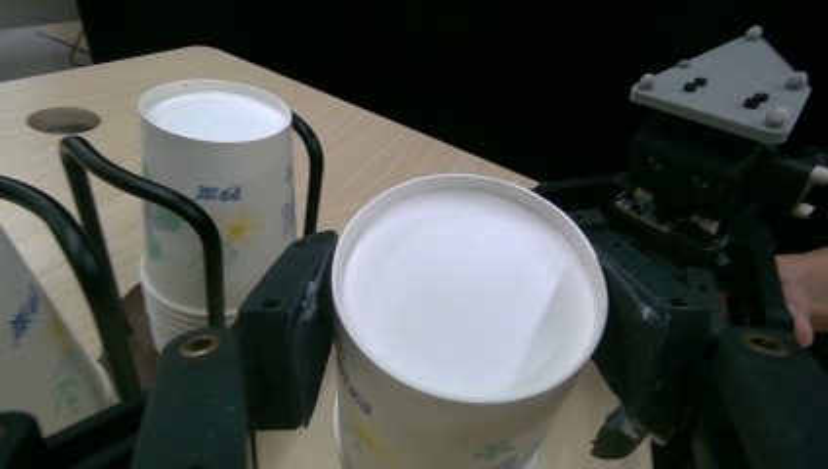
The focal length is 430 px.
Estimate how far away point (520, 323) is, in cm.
7.8
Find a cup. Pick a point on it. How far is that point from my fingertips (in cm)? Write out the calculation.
Where the fingertips would meet: at (450, 262), depth ~ 11.4 cm
Cup: at (469, 315), depth ~ 7.9 cm
Forward = object depth - fingertip depth = 7.9 - 11.4 = -3.5 cm
Right of the fingertips ~ 0.1 cm
Down from the fingertips ~ 0.8 cm
Straight-line distance = sqrt(forward**2 + right**2 + down**2) = sqrt((-3.5)**2 + 0.1**2 + 0.8**2) = 3.6 cm
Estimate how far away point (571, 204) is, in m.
0.210
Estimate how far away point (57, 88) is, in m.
0.400
